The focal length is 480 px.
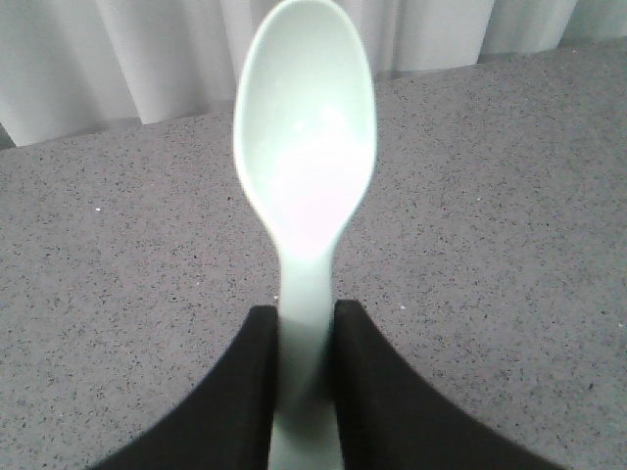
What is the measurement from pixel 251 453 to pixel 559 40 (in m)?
0.718

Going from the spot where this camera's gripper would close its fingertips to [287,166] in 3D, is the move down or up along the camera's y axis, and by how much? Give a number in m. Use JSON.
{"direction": "up", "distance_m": 0.042}

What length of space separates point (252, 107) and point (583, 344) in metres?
0.400

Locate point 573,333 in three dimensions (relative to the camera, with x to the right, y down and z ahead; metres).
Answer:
(0.227, 0.099, 0.409)

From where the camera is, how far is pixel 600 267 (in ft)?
1.456

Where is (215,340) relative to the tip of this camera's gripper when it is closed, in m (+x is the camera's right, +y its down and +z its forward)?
(-0.075, 0.079, 0.299)

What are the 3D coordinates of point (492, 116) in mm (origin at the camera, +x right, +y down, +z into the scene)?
(222, -115, 568)

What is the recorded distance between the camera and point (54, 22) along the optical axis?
525 millimetres

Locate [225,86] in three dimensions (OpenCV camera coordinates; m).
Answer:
(-0.096, -0.162, 0.612)

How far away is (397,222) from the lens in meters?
0.484

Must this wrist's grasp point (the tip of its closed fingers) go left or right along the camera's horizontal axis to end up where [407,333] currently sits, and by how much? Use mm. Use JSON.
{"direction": "right", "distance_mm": 90}

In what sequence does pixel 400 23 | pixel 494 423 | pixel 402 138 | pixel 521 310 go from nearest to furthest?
pixel 494 423, pixel 521 310, pixel 402 138, pixel 400 23

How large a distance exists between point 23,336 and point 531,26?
667 mm

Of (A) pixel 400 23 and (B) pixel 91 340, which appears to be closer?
(B) pixel 91 340

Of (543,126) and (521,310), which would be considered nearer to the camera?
(521,310)

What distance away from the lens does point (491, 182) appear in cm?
50.9

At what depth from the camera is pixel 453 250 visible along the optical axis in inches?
18.22

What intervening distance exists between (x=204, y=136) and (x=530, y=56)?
0.429 m

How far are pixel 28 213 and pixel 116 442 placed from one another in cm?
26.4

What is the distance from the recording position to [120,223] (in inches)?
19.62

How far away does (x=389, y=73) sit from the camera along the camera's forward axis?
63.8 cm

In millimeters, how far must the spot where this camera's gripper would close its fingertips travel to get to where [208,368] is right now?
311

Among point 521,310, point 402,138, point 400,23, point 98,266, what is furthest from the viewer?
point 400,23

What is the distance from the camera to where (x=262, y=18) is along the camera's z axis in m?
0.522

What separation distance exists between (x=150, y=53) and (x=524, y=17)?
46.0cm

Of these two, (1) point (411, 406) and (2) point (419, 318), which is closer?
(1) point (411, 406)

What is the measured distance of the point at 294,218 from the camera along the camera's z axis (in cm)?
11.6
